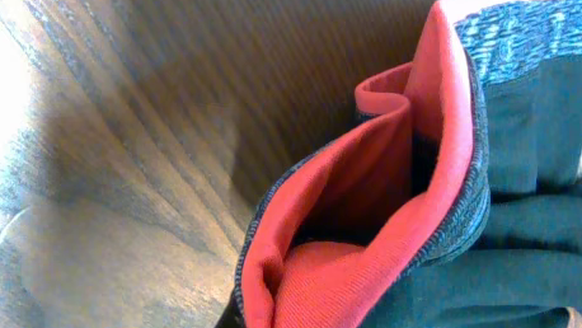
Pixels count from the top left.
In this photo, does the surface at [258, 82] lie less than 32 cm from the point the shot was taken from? Yep.
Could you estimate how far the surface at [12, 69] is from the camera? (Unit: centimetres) 11.8
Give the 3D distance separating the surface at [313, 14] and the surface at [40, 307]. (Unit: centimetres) 15.1
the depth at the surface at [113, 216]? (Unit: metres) 0.145
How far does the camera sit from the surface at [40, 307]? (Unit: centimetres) 13.8
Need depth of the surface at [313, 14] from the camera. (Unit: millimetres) 171
